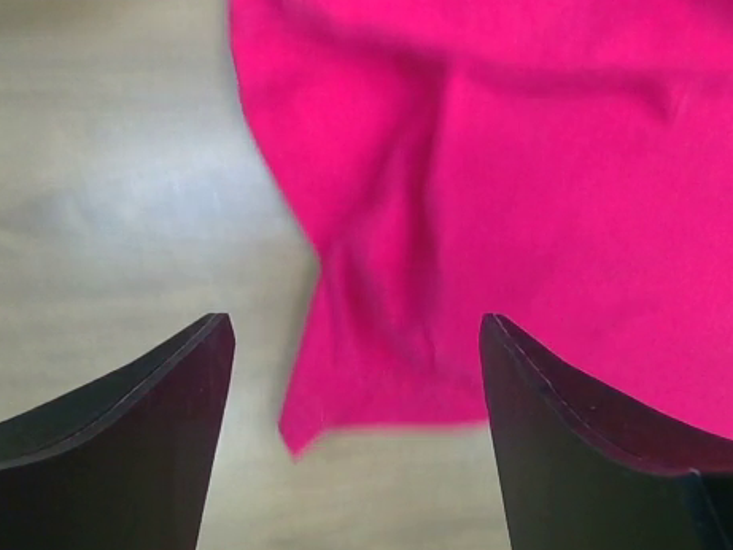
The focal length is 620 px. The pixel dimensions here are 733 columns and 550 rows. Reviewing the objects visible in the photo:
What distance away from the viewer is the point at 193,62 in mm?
241

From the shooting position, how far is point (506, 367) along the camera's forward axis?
0.12 m

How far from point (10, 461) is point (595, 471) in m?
0.06

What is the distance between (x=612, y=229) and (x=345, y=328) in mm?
117

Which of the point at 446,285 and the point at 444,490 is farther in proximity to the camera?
the point at 444,490

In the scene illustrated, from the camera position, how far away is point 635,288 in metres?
0.26

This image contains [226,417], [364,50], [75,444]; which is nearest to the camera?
[75,444]

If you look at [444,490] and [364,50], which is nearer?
[364,50]

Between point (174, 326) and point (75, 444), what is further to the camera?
point (174, 326)

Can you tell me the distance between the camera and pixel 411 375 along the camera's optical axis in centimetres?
25.2

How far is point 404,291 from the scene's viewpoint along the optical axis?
0.24m

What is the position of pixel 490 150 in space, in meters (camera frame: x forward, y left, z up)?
(0.248, -0.050, 0.050)

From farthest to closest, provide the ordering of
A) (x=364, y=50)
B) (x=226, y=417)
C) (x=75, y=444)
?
(x=226, y=417), (x=364, y=50), (x=75, y=444)

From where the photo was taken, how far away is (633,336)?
259mm

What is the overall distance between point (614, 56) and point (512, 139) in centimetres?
5.1

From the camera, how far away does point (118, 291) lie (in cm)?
25.2

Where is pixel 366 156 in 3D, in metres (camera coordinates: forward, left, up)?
(0.247, 0.000, 0.047)

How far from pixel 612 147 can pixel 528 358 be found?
0.553 ft

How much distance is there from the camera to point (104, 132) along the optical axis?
244 millimetres

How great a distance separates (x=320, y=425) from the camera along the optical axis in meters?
0.26

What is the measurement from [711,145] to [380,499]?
202mm

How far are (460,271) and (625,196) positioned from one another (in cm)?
7.6

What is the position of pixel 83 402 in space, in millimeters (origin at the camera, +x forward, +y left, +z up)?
(93, 42, -19)
